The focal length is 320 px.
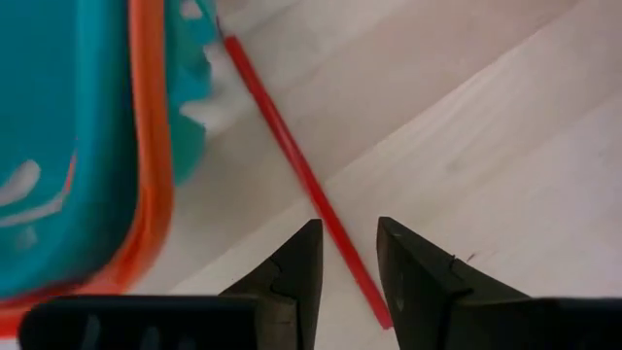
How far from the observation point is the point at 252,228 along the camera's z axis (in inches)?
6.18

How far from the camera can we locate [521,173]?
15.9 centimetres

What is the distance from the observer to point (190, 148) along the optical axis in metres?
0.149

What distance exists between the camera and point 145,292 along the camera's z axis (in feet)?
0.515

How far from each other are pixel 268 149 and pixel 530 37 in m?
0.143

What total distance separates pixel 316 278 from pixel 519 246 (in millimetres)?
143

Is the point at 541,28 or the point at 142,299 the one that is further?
the point at 541,28

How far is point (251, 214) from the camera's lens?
157mm

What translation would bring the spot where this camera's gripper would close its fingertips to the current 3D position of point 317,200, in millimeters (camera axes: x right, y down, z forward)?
(-8, -8, 48)

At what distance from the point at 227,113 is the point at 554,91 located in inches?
6.50

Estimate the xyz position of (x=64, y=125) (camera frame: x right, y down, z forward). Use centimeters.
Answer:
(-12.4, -2.6, 15.5)

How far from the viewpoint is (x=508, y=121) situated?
0.158m

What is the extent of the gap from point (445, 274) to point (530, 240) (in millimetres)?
129

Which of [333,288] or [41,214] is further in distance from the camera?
[41,214]

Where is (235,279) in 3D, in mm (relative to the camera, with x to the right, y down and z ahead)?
(-39, 51, 158)

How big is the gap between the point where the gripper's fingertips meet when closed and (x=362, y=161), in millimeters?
57

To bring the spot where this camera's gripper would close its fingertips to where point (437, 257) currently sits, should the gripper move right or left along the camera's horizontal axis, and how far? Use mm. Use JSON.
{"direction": "right", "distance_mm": 18}

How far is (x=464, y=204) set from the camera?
6.25 inches

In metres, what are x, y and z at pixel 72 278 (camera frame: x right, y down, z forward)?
(-0.063, 0.026, 0.081)

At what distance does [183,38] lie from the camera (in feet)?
0.478

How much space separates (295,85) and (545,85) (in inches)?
4.98

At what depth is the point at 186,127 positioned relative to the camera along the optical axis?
148 mm

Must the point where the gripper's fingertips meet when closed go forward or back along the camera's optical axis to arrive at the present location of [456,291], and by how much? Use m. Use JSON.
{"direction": "back", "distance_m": 0.050}

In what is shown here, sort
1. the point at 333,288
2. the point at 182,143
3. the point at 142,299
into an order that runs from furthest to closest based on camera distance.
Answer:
the point at 182,143, the point at 333,288, the point at 142,299

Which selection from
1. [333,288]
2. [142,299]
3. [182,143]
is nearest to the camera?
[142,299]

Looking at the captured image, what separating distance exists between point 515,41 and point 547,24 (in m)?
0.018
